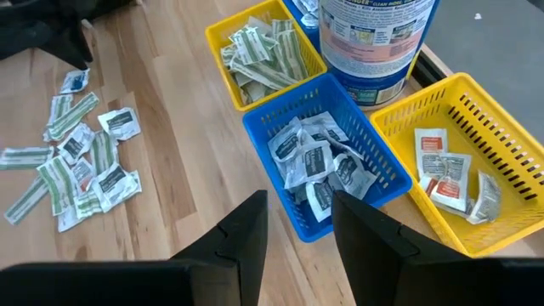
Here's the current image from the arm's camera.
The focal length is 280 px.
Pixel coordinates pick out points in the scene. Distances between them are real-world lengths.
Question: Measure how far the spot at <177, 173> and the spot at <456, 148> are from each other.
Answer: About 334 mm

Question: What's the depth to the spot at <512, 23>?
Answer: About 1366 mm

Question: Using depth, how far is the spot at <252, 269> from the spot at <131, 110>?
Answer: About 411 mm

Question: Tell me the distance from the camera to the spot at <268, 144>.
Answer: About 340 mm

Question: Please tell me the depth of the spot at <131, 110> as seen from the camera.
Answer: About 412 mm

